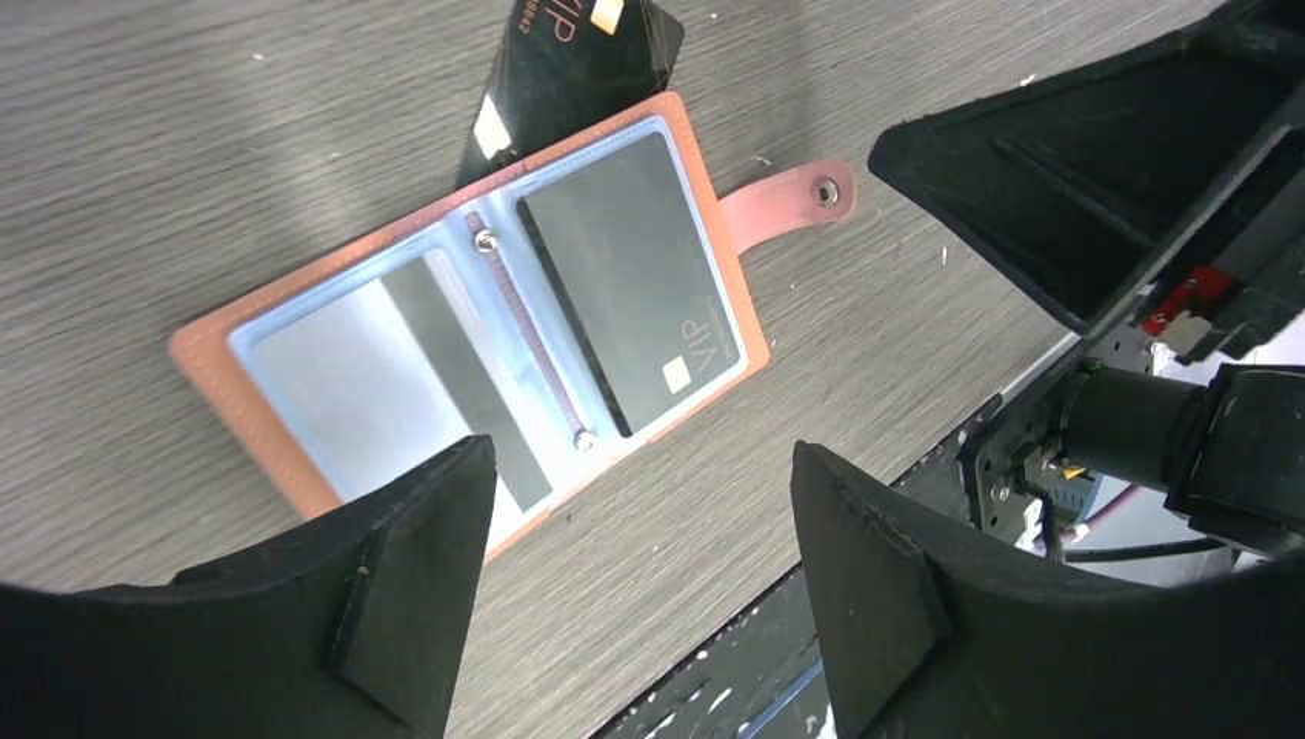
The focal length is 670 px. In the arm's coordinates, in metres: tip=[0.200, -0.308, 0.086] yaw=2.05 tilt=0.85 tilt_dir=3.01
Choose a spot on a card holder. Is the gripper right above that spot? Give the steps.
Card holder: at (387, 362)
Where the gripper would land: (522, 393)
Offset right in the image: about -0.038 m
Offset up in the image: about 0.014 m
Image right, in the arm's axes = (cos(yaw), sin(yaw)) = (cos(2.05), sin(2.05)) = (-0.461, 0.887)
Image up, in the arm's axes = (-sin(yaw), cos(yaw)) = (-0.887, -0.461)
Move = offset right * image right + offset up * image up = -0.038 * (-0.461, 0.887) + 0.014 * (-0.887, -0.461) = (0.005, -0.040) m
Goal = tip + move = (0.200, -0.308) + (0.005, -0.040) = (0.205, -0.348) m
Distance to move = sqrt(0.005^2 + (-0.040)^2) = 0.040 m
Lined up (within 0.02 m)? 0.040 >= 0.02, so no
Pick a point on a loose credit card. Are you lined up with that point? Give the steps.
Loose credit card: at (570, 68)
Where the gripper would land: (522, 393)
Offset right in the image: about 0.021 m
Offset up in the image: about 0.096 m
Image right, in the arm's axes = (cos(yaw), sin(yaw)) = (cos(2.05), sin(2.05)) = (-0.461, 0.887)
Image up, in the arm's axes = (-sin(yaw), cos(yaw)) = (-0.887, -0.461)
Move = offset right * image right + offset up * image up = 0.021 * (-0.461, 0.887) + 0.096 * (-0.887, -0.461) = (-0.095, -0.026) m
Goal = tip + move = (0.200, -0.308) + (-0.095, -0.026) = (0.105, -0.334) m
Distance to move = sqrt((-0.095)^2 + (-0.026)^2) = 0.098 m
Lined up (within 0.02 m)? 0.098 >= 0.02, so no
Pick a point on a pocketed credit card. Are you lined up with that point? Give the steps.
Pocketed credit card: at (631, 279)
Where the gripper would land: (522, 393)
Offset right in the image: about 0.039 m
Offset up in the image: about 0.033 m
Image right, in the arm's axes = (cos(yaw), sin(yaw)) = (cos(2.05), sin(2.05)) = (-0.461, 0.887)
Image up, in the arm's axes = (-sin(yaw), cos(yaw)) = (-0.887, -0.461)
Move = offset right * image right + offset up * image up = 0.039 * (-0.461, 0.887) + 0.033 * (-0.887, -0.461) = (-0.047, 0.019) m
Goal = tip + move = (0.200, -0.308) + (-0.047, 0.019) = (0.153, -0.289) m
Distance to move = sqrt((-0.047)^2 + 0.019^2) = 0.051 m
Lined up (within 0.02 m)? 0.051 >= 0.02, so no
